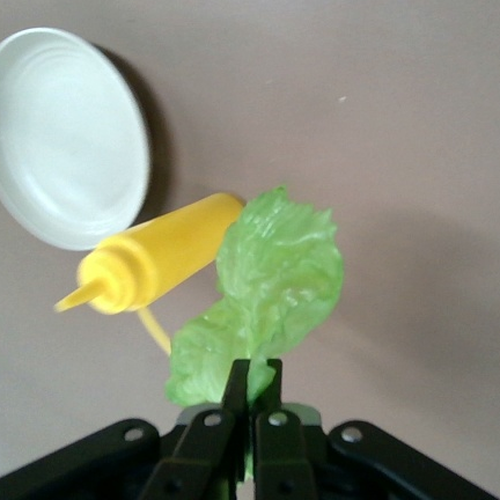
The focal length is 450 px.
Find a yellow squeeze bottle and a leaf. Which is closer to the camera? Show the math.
Yellow squeeze bottle: pixel (145, 259), depth ≈ 26.0 cm
Leaf: pixel (279, 262), depth ≈ 17.5 cm
Compare the depths: 17.5 < 26.0
Closer to the camera: leaf
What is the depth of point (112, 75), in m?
0.364
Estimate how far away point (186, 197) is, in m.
0.398
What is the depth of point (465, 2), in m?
0.283
